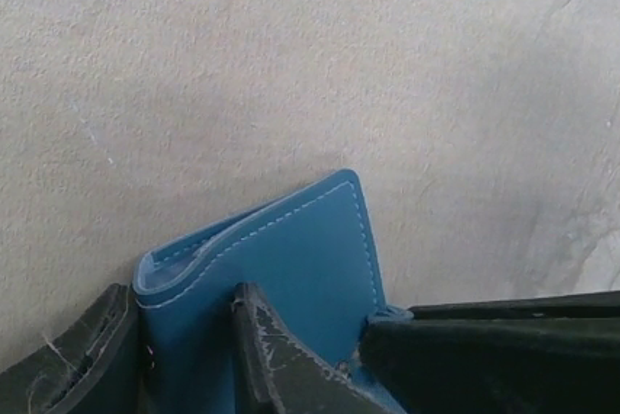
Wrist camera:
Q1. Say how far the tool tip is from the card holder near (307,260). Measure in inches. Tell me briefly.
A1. Right now, the card holder near (307,260) is 1.4 in from the gripper tips.

